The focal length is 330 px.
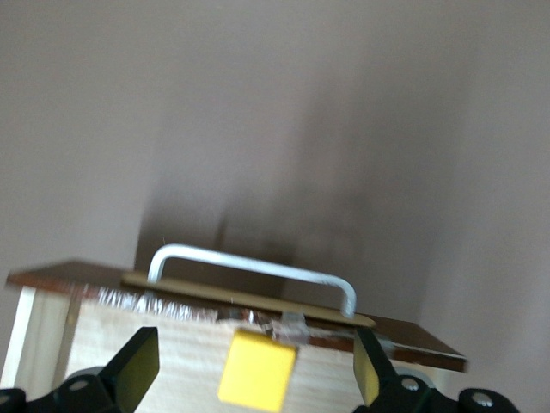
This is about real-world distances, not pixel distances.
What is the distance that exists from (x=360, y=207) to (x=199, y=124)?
0.218m

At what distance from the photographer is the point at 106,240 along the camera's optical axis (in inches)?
15.65

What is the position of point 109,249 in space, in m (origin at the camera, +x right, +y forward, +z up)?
(-0.202, 0.398, -0.047)

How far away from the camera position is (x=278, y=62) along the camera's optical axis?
39.3cm

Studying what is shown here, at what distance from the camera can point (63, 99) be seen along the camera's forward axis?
1.264 ft

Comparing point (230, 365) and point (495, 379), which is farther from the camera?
point (495, 379)

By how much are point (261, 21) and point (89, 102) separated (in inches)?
8.79

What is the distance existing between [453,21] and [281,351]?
421mm

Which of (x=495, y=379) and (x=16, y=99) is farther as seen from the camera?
(x=495, y=379)

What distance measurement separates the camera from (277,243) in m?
0.407

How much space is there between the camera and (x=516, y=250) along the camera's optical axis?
16.58 inches

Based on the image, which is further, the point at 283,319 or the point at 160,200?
the point at 160,200

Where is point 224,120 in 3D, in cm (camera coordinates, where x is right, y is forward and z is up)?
(-6.3, 39.5, 10.6)

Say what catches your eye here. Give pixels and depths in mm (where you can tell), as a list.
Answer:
- yellow block (258, 375): 254 mm
- drawer floor (164, 358)
- handle (258, 261)

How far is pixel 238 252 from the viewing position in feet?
1.330

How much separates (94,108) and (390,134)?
0.353m

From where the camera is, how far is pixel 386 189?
409 millimetres

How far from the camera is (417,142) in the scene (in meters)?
0.407
